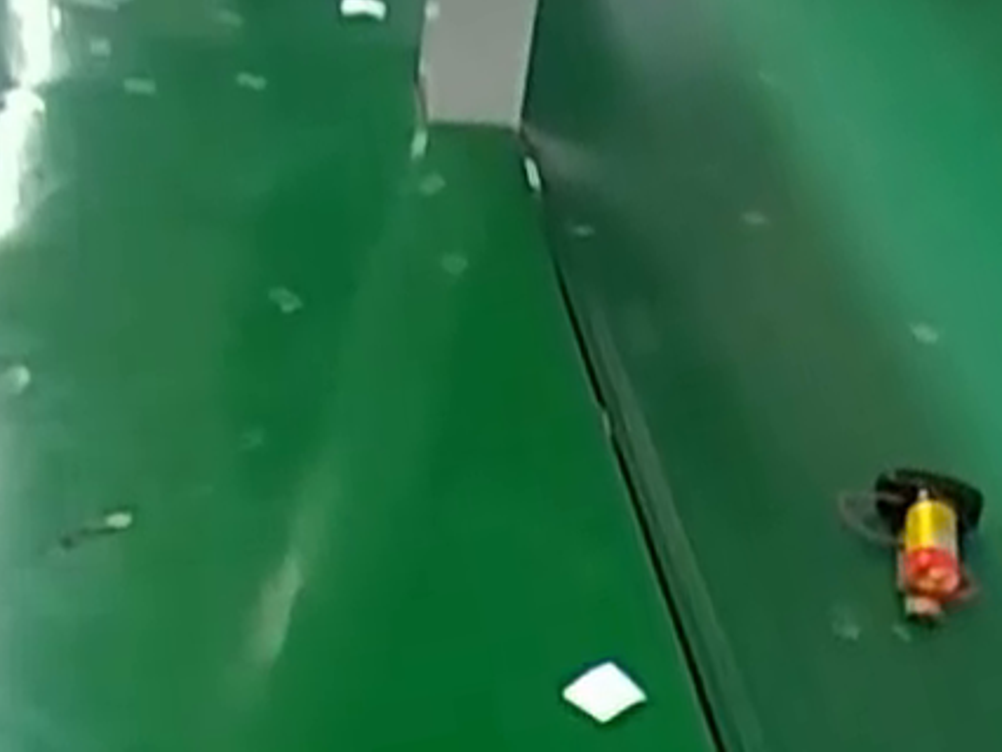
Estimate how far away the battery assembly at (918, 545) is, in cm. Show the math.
Endpoints: (882, 471), (962, 601)
Actual size ≈ 4.8 cm
Size in pixels = √((962 − 882)² + (601 − 471)²) = 153 px
Focal length ≈ 1760 px
Distance from the camera = focal length × actual size ÷ size in pixels = 1760 × 4.8 ÷ 153 = 55.2 cm
